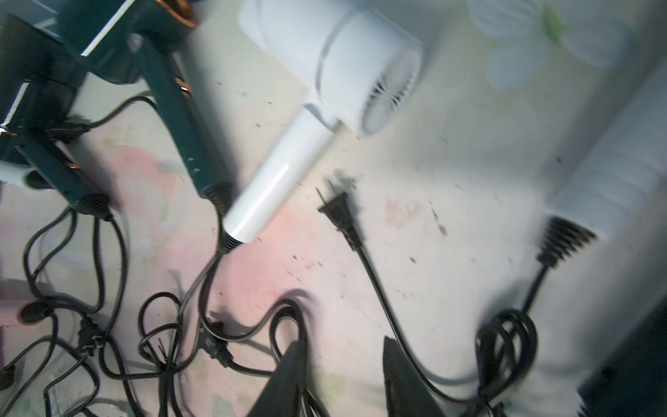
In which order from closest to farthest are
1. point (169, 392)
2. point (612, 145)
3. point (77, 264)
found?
1. point (612, 145)
2. point (169, 392)
3. point (77, 264)

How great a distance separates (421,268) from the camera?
189mm

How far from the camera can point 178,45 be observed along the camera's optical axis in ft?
0.819

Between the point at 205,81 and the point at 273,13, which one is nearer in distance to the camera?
the point at 273,13

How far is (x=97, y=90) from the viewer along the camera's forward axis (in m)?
0.316

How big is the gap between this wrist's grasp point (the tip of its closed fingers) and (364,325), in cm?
11.6

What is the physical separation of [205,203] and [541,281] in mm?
309

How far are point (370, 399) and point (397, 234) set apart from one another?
0.133 metres

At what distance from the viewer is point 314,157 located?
0.638ft

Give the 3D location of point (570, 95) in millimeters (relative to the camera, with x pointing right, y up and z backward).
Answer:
(164, 78, -163)

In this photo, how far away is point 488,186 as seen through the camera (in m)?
0.176

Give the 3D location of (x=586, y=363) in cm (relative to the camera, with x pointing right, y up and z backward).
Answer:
(16.9, -9.3, -15.6)

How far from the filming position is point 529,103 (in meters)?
0.170

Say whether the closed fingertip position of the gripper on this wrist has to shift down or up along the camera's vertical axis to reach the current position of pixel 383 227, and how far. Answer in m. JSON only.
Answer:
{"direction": "up", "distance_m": 0.040}

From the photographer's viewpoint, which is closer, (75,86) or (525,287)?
(525,287)

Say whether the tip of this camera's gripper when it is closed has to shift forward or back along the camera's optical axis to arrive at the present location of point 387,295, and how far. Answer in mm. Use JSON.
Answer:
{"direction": "forward", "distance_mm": 101}

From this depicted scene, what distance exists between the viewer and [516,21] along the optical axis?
0.570ft

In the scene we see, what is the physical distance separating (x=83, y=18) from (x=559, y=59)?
0.404m

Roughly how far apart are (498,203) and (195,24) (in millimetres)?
342

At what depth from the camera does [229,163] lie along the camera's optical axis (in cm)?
25.0

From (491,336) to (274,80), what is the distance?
0.280 m

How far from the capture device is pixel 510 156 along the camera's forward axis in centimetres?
17.3

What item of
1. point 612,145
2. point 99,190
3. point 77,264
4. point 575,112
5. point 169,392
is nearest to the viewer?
point 612,145

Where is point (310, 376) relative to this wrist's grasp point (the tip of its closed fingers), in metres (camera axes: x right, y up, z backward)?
(-0.023, -0.088, -0.120)

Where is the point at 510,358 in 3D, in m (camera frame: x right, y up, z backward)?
(0.122, -0.093, -0.163)

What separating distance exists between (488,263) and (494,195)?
1.86 inches

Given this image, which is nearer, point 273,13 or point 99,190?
point 273,13
